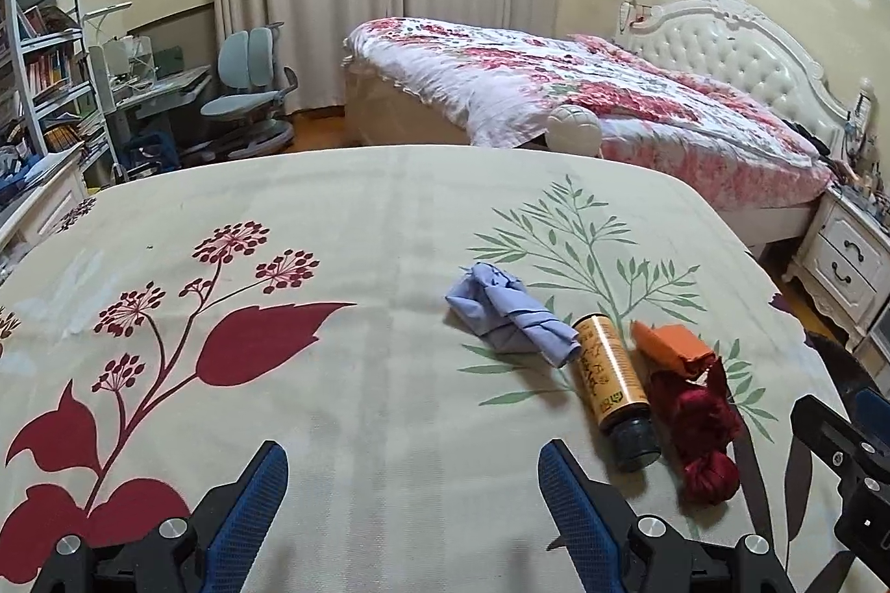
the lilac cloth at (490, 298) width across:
3.1 cm
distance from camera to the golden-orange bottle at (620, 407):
14.2 cm
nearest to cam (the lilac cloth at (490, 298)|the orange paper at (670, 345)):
the orange paper
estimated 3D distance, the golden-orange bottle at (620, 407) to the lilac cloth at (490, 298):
7.9 cm
